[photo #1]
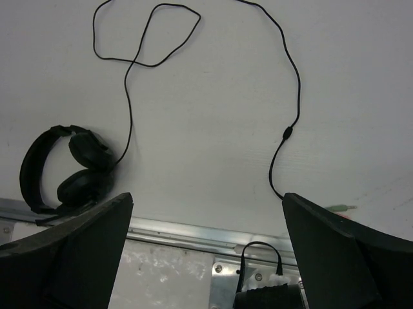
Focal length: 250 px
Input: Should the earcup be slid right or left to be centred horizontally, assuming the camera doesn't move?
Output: right
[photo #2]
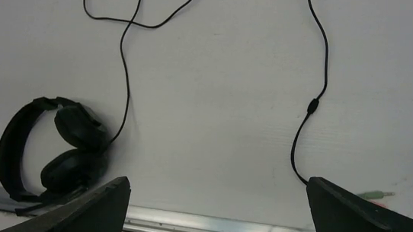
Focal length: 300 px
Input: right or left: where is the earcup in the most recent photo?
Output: left
